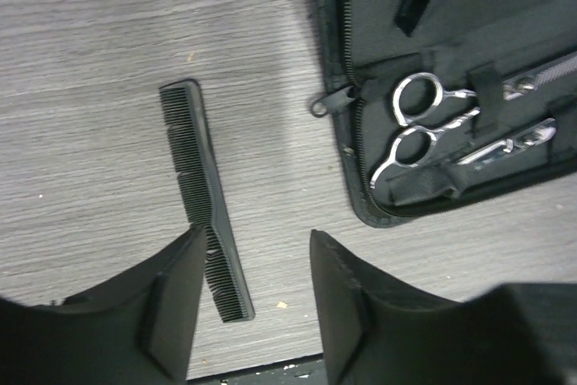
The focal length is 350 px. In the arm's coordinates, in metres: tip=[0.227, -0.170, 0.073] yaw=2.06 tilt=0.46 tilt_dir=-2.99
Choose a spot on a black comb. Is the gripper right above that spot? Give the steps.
Black comb: pixel (195, 166)
Going straight down, the gripper lands at: (239, 181)
Offset right in the picture ≈ -0.025 m
Offset up in the picture ≈ 0.011 m
Picture right, in the arm's axes = (cos(yaw), sin(yaw)) = (cos(2.06), sin(2.06)) = (-0.470, 0.883)
Picture up, in the arm's axes = (-sin(yaw), cos(yaw)) = (-0.883, -0.470)
Move = offset right · picture right + offset up · picture up = -0.025 · (-0.470, 0.883) + 0.011 · (-0.883, -0.470) = (0.002, -0.027) m
Goal = tip + move = (0.227, -0.170) + (0.002, -0.027) = (0.229, -0.197) m
Distance to move = √(0.002² + (-0.027)²) = 0.027 m
Lined up (within 0.02 m)? 0.027 ≥ 0.02, so no
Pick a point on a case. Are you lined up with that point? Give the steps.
Case: pixel (474, 42)
Going straight down, the gripper lands at: (239, 181)
Offset right in the picture ≈ 0.124 m
Offset up in the picture ≈ 0.076 m
Picture right, in the arm's axes = (cos(yaw), sin(yaw)) = (cos(2.06), sin(2.06)) = (-0.470, 0.883)
Picture up, in the arm's axes = (-sin(yaw), cos(yaw)) = (-0.883, -0.470)
Move = offset right · picture right + offset up · picture up = 0.124 · (-0.470, 0.883) + 0.076 · (-0.883, -0.470) = (-0.125, 0.074) m
Goal = tip + move = (0.227, -0.170) + (-0.125, 0.074) = (0.102, -0.096) m
Distance to move = √((-0.125)² + 0.074²) = 0.145 m
Lined up (within 0.02 m)? 0.145 ≥ 0.02, so no
